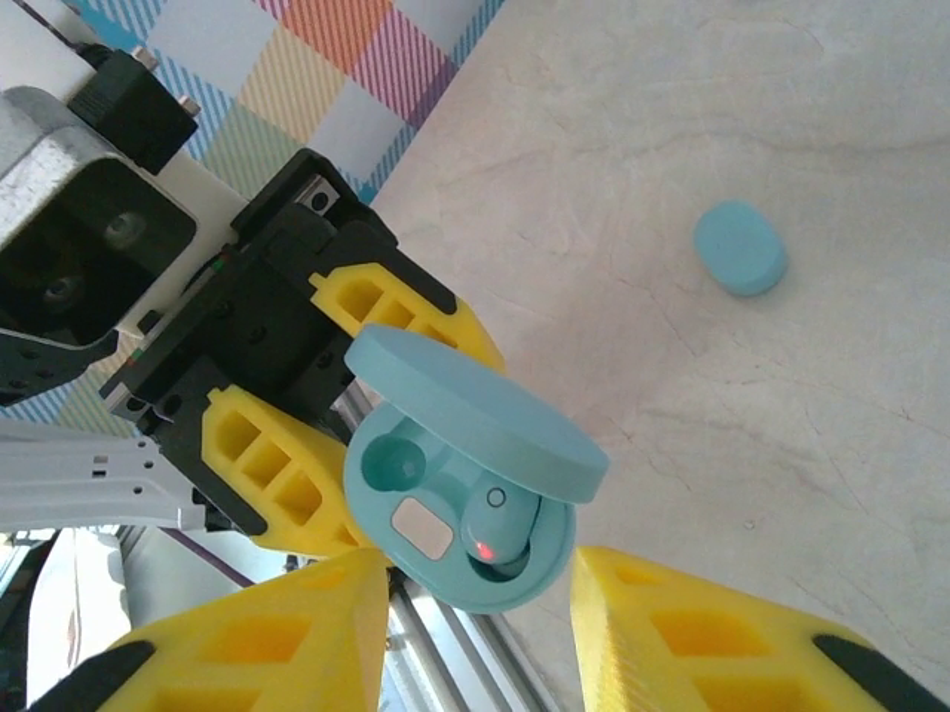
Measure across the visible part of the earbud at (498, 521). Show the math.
Physical size ≈ 1.5 cm
Opposite edges: (464, 510), (530, 532)
Size in pixels = √((530 − 464)² + (532 − 510)²) = 70 px
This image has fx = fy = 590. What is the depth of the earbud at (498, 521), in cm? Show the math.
Distance = focal length × physical size ÷ size in pixels = 590 × 1.5 ÷ 70 = 12.6 cm
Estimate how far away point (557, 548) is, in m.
0.12
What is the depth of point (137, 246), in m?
0.13
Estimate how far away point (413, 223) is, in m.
0.60
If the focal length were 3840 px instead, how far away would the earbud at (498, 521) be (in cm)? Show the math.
Distance = focal length × physical size ÷ size in pixels = 3840 × 1.5 ÷ 70 = 82.3 cm
